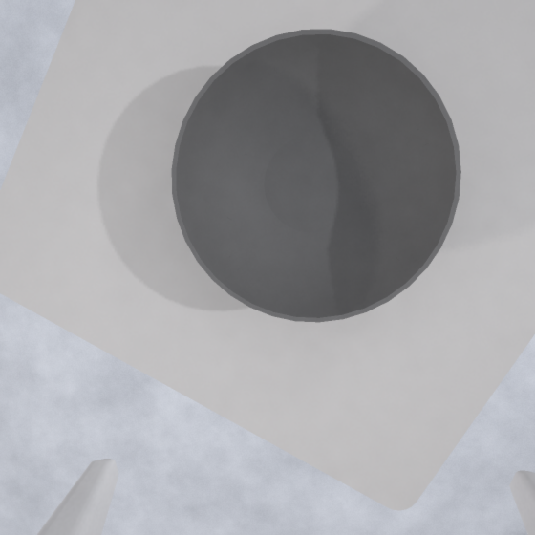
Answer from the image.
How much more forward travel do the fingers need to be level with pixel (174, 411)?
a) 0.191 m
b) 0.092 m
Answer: a
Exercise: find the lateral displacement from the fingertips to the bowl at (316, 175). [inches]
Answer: 0.7 in right
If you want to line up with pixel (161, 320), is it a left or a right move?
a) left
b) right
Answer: a
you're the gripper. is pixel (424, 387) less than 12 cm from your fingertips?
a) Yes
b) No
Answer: b
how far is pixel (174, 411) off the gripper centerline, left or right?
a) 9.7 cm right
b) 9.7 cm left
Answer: b
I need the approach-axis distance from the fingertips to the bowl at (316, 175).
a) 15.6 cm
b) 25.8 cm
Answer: b
